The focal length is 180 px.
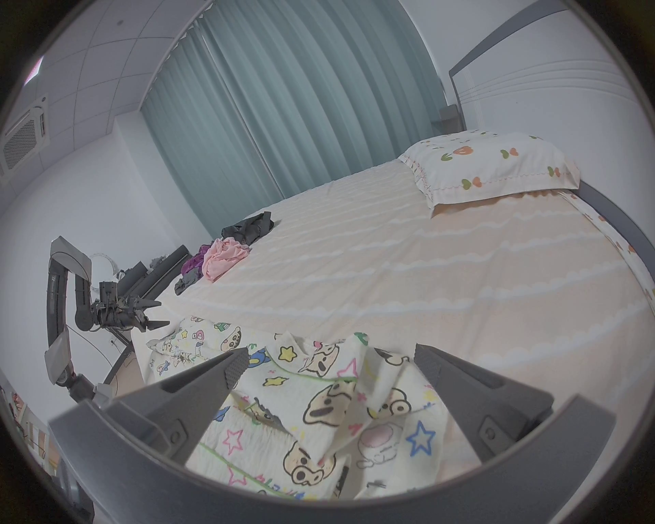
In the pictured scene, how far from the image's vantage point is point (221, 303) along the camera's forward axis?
41.0 cm

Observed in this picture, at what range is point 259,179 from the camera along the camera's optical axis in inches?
65.72

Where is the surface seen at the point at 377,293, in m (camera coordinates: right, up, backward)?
(0.068, -0.042, -0.234)

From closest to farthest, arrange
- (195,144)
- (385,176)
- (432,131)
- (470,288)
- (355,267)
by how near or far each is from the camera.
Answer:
(470,288), (355,267), (385,176), (432,131), (195,144)

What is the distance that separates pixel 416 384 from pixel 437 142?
2.683ft

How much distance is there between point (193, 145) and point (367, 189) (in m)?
2.280

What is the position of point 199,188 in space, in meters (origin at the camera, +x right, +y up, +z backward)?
(-1.723, 0.999, -1.950)

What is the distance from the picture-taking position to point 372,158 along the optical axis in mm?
1283

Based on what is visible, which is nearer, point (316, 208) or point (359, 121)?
point (316, 208)

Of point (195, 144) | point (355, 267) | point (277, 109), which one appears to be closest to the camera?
point (355, 267)

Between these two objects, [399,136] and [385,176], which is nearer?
[385,176]

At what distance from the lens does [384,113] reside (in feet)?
3.436

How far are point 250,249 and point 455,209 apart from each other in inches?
26.93

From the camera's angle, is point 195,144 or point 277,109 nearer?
point 277,109

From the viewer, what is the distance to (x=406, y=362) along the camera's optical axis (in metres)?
0.139

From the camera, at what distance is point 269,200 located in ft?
5.884

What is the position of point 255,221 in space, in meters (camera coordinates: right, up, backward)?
(-0.328, 0.187, -0.758)

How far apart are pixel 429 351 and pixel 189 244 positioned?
3060 millimetres

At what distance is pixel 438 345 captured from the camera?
0.148m

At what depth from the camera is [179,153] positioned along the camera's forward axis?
1.670 meters

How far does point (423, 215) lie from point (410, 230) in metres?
0.064

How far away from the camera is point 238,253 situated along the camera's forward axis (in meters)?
0.616

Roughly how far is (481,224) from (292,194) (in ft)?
5.488
